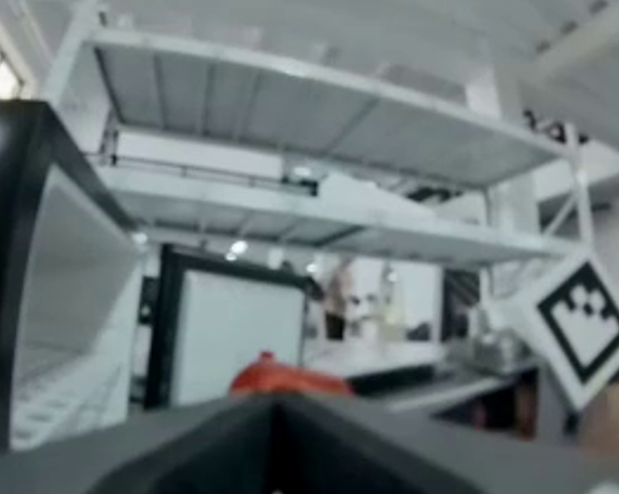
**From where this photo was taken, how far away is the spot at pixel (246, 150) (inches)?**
59.3 in

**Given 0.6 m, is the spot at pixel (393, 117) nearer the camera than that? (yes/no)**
No

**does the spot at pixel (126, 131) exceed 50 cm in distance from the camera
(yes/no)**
Yes

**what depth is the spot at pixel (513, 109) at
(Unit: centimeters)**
188.8 cm

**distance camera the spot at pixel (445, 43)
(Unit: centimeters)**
187.1 cm

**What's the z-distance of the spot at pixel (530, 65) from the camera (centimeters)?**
208.3 cm

